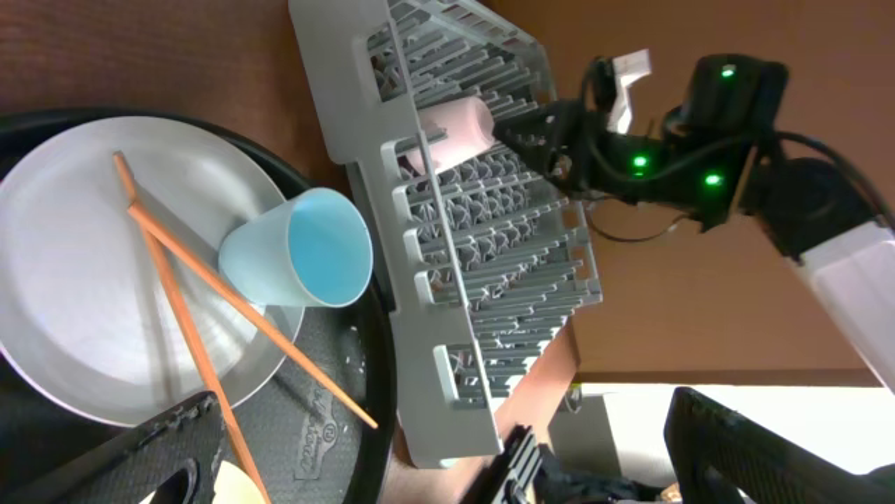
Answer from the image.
Does pushing the gripper 9 centimeters ahead make its fingertips overshoot the plate at (91, 340)? True or false?

false

Tell me the move, in the camera's own directions (left/right, up/down, forward/back), that brings the plate at (91, 340) to where the blue cup at (309, 251) is. In centimeters, please.

9.4 centimeters to the right, then 4.9 centimeters up, then 8.5 centimeters forward

